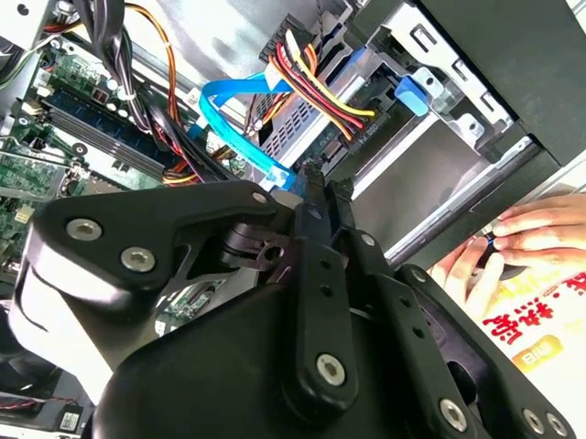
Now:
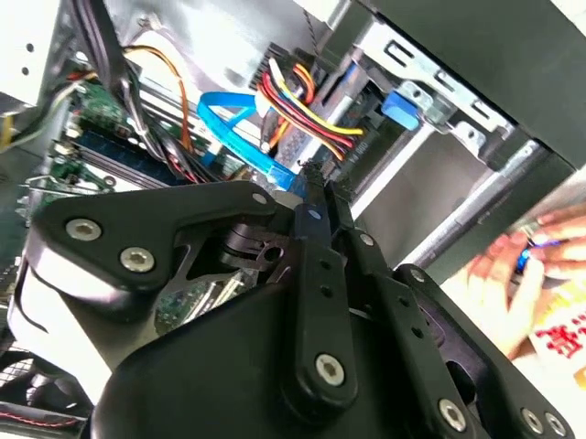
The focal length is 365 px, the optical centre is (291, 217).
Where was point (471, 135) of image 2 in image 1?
[471, 127]
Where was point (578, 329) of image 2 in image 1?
[519, 318]
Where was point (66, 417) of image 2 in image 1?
[22, 399]
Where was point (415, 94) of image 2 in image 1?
[428, 81]
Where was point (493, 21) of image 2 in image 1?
[514, 16]
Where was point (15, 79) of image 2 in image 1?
[9, 17]
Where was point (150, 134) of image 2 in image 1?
[138, 101]
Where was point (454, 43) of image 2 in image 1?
[476, 33]
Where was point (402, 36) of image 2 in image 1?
[429, 20]
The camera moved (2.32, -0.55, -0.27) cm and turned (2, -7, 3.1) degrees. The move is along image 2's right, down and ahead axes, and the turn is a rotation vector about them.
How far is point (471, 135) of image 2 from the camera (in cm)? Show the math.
Match in image 1: (471, 127)
Lens distortion: small
Without the rotation = (471, 127) rotated by (-2, 7, -3.1) degrees = (523, 123)
Disparity in x = 523 − 471 = 52 px
Pixels from centre = 523 − 291 = 232 px
Depth = (focal length × move right − pixels from centre × move ahead) ÷ disparity = (365 × 2.32 − 232 × (-0.27)) ÷ 52 = (846.8 − (-62.64)) ÷ 52 = 909.44 ÷ 52 = 17.5 cm
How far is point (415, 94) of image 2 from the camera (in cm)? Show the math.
Match in image 1: (428, 81)
Lens distortion: small
Without the rotation = (428, 81) rotated by (-2, 7, -3.1) degrees = (472, 80)
Disparity in x = 472 − 415 = 57 px
Pixels from centre = 472 − 291 = 181 px
Depth = (focal length × move right − pixels from centre × move ahead) ÷ disparity = (365 × 2.32 − 181 × (-0.27)) ÷ 57 = (846.8 − (-48.87)) ÷ 57 = 895.67 ÷ 57 = 15.7 cm
